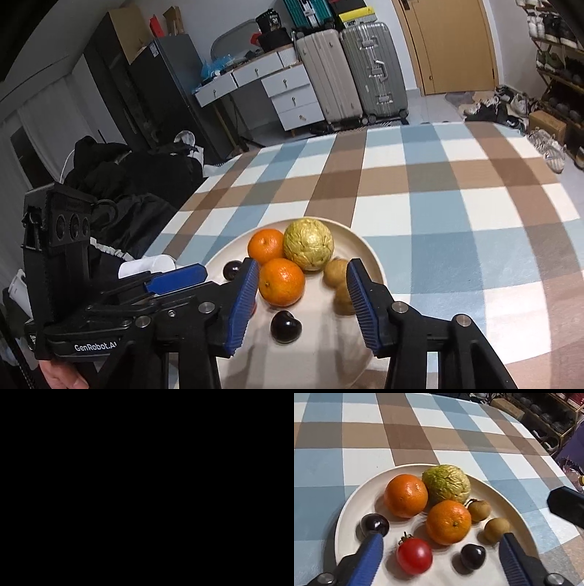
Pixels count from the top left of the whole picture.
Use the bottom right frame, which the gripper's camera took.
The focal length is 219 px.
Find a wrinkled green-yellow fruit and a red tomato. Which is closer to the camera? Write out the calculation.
Wrinkled green-yellow fruit: pixel (446, 483), depth ≈ 23.4 cm
Red tomato: pixel (413, 555), depth ≈ 18.0 cm
Compare the depths: 18.0 < 23.4
Answer: red tomato
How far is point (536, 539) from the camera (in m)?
0.285
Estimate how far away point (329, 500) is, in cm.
22.3
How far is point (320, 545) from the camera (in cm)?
18.3
